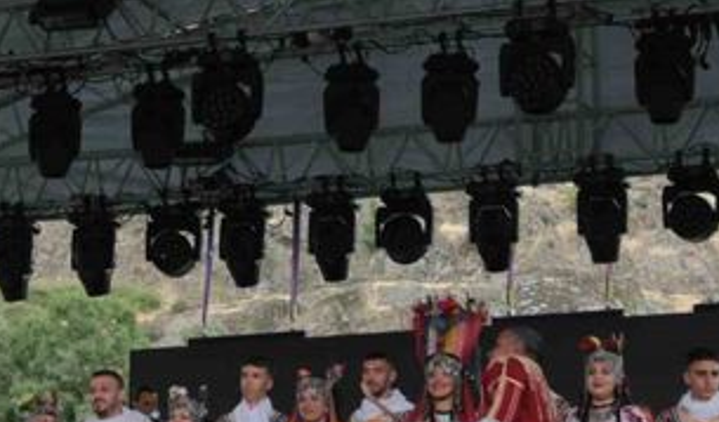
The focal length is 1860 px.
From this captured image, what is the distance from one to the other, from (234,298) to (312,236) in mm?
38986

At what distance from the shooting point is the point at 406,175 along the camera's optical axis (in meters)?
15.9

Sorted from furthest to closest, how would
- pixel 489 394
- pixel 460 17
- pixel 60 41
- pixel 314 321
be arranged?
1. pixel 314 321
2. pixel 60 41
3. pixel 460 17
4. pixel 489 394

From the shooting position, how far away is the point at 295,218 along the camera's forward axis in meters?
16.6

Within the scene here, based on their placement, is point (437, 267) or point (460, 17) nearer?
point (460, 17)

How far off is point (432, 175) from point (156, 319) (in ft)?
131

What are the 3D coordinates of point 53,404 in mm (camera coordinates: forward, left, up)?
(8614, 1424, -899)

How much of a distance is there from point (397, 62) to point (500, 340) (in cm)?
902

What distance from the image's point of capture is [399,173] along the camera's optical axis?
52.4 feet

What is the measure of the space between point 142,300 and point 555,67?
4162 cm

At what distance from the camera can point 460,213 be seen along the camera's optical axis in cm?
5523

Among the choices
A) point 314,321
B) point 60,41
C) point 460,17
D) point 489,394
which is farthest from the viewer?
point 314,321

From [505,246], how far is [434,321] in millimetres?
8387

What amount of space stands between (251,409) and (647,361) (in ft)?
18.4

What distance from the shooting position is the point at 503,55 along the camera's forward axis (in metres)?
11.3

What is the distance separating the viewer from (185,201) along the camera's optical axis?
16.1 metres

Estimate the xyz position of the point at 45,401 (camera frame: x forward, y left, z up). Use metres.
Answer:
(8.60, 1.46, -0.89)

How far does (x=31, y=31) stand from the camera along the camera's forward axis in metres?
14.5

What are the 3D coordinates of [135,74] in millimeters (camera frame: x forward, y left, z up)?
(12694, 1530, 935)

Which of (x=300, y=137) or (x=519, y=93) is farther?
(x=300, y=137)

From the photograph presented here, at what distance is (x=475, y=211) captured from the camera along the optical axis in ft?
50.2

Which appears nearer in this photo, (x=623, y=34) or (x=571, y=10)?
(x=571, y=10)

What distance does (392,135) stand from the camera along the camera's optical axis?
1667 centimetres
